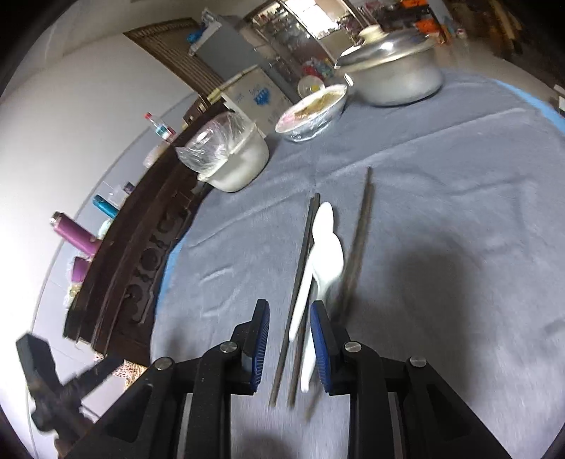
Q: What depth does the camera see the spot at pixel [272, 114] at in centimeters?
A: 178.2 centimeters
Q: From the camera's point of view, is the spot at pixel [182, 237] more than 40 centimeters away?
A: Yes
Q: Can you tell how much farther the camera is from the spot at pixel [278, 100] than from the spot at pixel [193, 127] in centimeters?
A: 132.7 centimeters
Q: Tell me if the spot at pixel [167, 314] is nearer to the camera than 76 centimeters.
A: Yes
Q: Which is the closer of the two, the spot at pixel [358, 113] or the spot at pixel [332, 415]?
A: The spot at pixel [332, 415]
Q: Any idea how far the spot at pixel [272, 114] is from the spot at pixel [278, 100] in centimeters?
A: 37.5 centimeters
